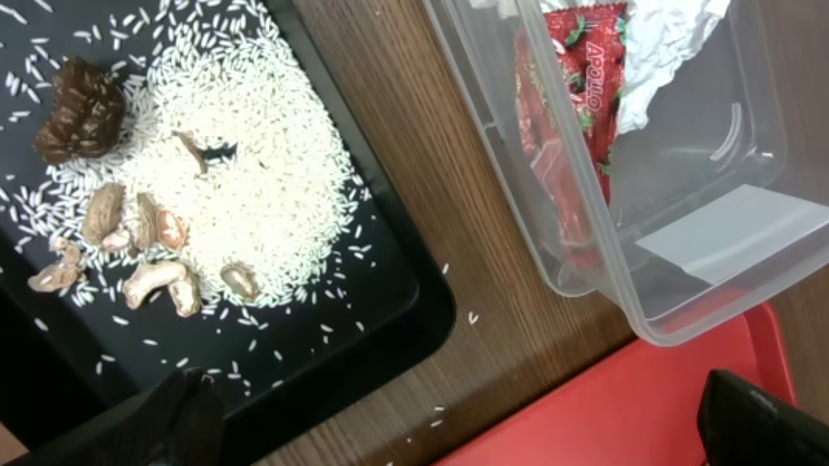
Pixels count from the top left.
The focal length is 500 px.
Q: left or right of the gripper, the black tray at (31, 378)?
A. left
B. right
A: A
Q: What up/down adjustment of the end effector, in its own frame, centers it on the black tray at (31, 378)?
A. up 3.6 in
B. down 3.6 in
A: B
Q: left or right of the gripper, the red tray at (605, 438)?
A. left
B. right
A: B
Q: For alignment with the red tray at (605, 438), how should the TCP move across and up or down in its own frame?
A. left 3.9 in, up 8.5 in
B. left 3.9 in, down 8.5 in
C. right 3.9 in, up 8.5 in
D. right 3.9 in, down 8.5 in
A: D
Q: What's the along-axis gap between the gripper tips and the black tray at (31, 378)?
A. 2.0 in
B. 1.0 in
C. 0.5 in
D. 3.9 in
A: D
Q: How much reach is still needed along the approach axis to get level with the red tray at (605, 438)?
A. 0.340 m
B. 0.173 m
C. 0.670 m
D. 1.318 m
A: B
